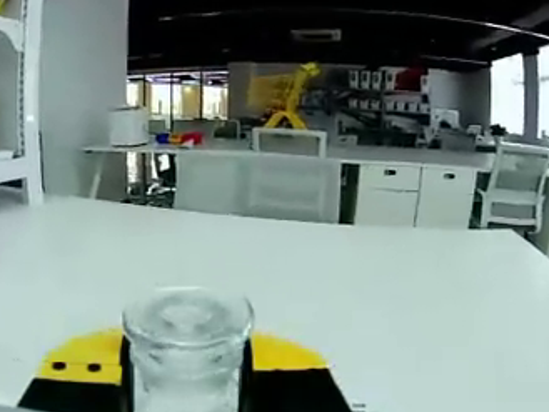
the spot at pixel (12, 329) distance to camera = 330mm
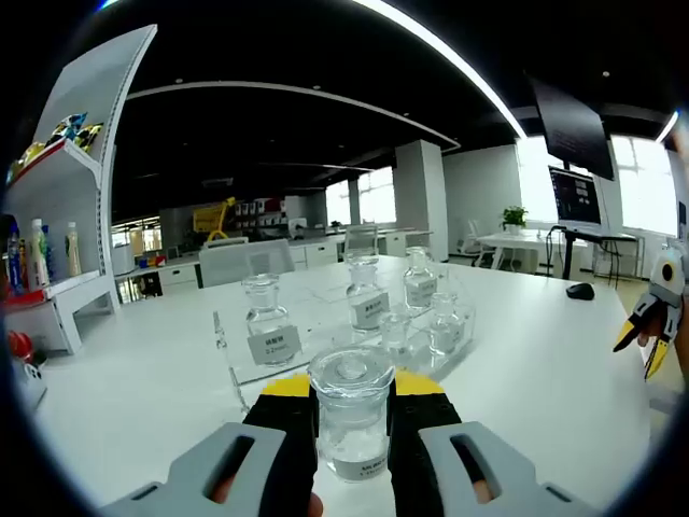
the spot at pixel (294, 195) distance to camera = 5479mm
